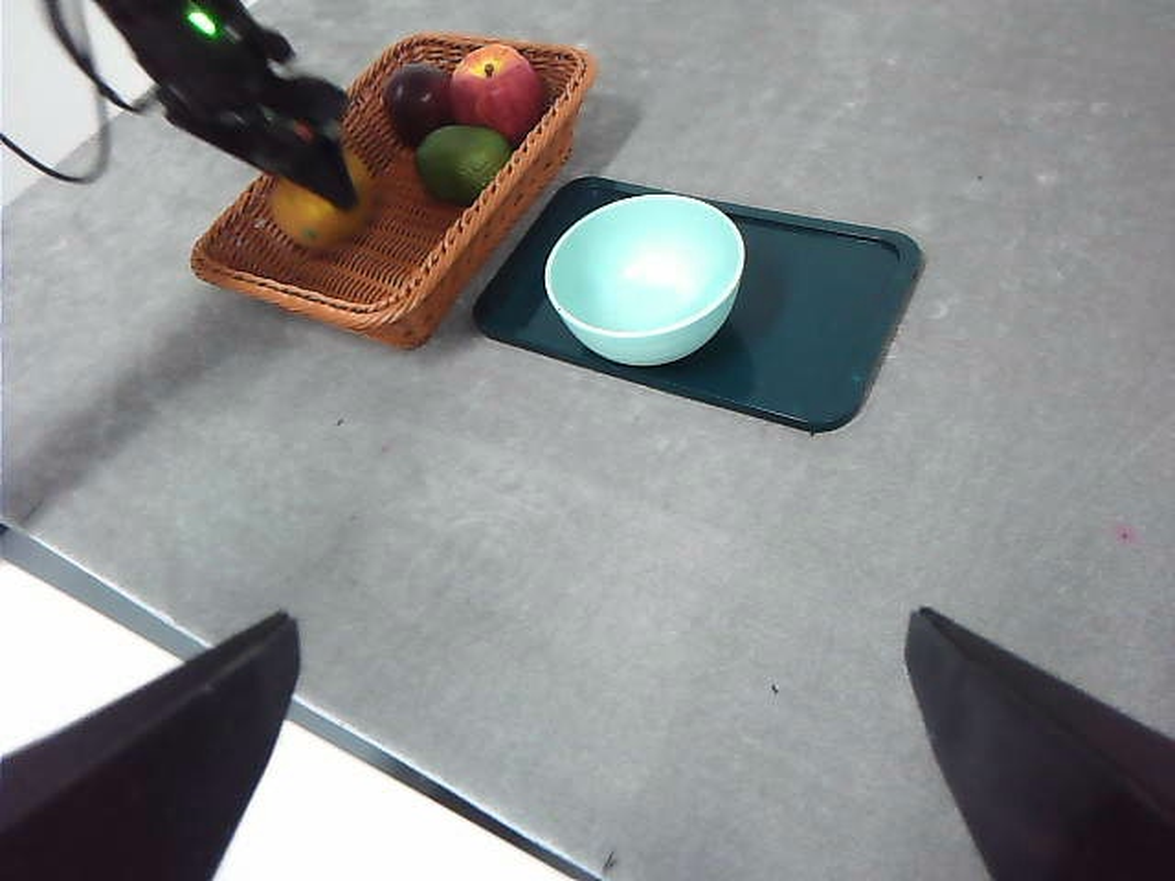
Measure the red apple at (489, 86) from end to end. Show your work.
Physical span ≈ 6.9 cm
Endpoints: (454, 72), (542, 108)
Span in pixels = √((542 − 454)² + (108 − 72)²) = 95 px
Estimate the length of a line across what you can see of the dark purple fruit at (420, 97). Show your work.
Physical span ≈ 5.5 cm
Endpoints: (391, 117), (449, 79)
Span in pixels = √((449 − 391)² + (117 − 79)²) = 69 px
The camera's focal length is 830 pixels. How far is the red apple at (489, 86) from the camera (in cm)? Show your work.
Distance = focal length × physical span / span in pixels = 830 × 6.9 / 95 = 60.3 cm
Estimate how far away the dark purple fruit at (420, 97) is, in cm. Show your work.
Distance = focal length × physical span / span in pixels = 830 × 5.5 / 69 = 66.2 cm
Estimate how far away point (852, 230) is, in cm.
55.0
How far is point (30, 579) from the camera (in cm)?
51.5
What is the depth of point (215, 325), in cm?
61.9
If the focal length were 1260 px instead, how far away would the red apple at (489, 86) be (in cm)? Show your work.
Distance = focal length × physical span / span in pixels = 1260 × 6.9 / 95 = 91.5 cm
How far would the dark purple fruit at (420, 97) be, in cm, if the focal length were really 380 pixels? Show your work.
Distance = focal length × physical span / span in pixels = 380 × 5.5 / 69 = 30.3 cm
